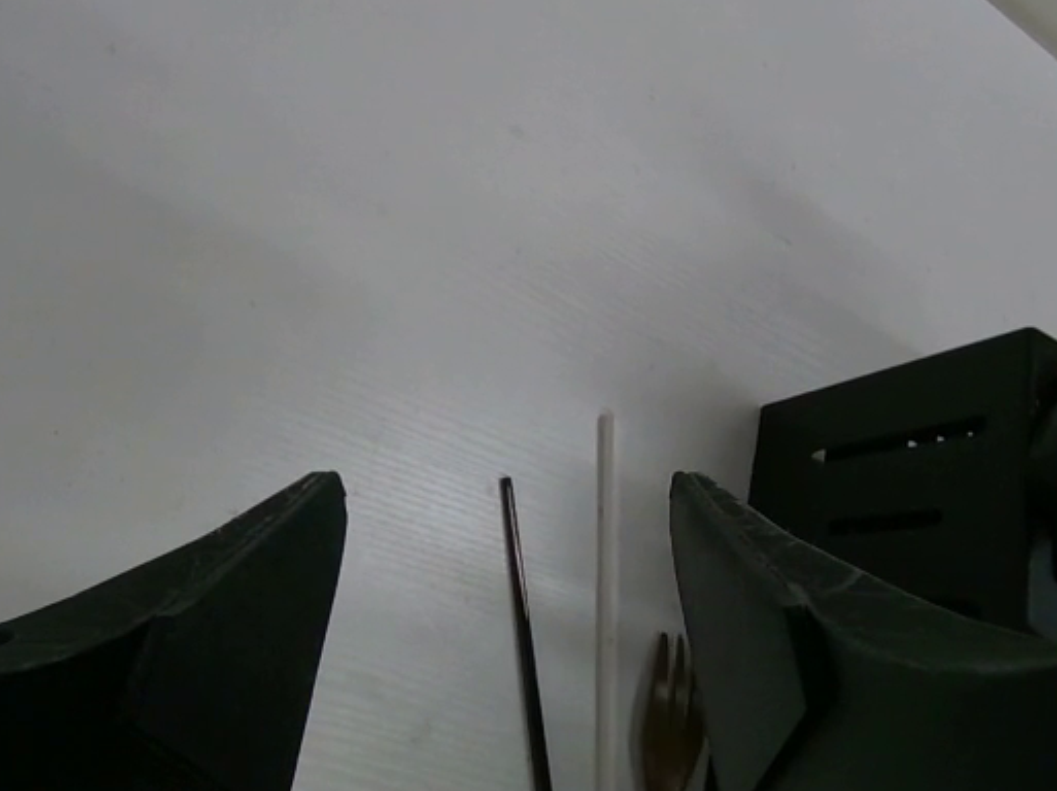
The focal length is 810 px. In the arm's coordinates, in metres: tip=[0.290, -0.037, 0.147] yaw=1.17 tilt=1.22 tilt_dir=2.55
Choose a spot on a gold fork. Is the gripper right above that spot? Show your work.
Gold fork: at (672, 721)
Where the gripper would land: (327, 557)
Gap right in the image ≈ 0.137 m
Gap up in the image ≈ -0.058 m
Image right, in the arm's axes = (cos(yaw), sin(yaw)) = (cos(1.17), sin(1.17)) = (0.390, 0.921)
Image up, in the arm's axes = (-sin(yaw), cos(yaw)) = (-0.921, 0.390)
Move = gap right * image right + gap up * image up = 0.137 * (0.390, 0.921) + (-0.058) * (-0.921, 0.390) = (0.107, 0.104) m
Target = tip + move = (0.290, -0.037) + (0.107, 0.104) = (0.397, 0.067) m
Length of the move = sqrt(0.107^2 + 0.104^2) = 0.149 m
Lined up (within 0.02 m)? 0.149 >= 0.02, so no
